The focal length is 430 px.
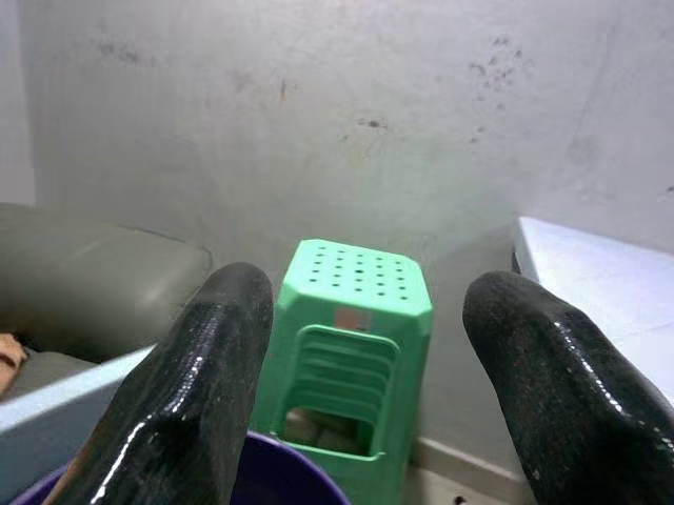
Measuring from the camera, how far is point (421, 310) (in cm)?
73.1

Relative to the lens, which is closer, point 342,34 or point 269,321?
point 269,321

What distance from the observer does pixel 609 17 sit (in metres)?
0.792

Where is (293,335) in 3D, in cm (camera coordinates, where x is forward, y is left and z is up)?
(73.3, 8.2, -14.4)

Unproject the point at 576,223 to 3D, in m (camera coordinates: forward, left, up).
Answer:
(0.878, -0.486, 0.057)

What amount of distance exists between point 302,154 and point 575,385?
95.6cm

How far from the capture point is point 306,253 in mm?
827

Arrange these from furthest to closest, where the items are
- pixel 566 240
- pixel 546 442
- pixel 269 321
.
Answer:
1. pixel 566 240
2. pixel 269 321
3. pixel 546 442

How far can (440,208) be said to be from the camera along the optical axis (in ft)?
3.047

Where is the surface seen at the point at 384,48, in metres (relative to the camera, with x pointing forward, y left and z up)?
(0.870, -0.089, 0.414)

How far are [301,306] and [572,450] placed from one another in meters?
0.663

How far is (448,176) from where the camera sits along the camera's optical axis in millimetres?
906

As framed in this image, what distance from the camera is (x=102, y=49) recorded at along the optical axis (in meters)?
1.057

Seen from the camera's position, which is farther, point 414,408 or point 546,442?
point 414,408

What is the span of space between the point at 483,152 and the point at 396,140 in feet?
0.598

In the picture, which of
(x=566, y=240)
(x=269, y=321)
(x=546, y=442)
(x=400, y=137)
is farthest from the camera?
(x=400, y=137)

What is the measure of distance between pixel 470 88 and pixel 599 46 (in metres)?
0.243

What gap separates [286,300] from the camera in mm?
717

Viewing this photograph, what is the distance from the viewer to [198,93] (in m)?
1.010

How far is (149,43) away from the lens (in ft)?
3.321

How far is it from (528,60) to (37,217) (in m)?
1.035

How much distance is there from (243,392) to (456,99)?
89.3 centimetres

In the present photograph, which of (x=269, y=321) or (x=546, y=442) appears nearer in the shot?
(x=546, y=442)
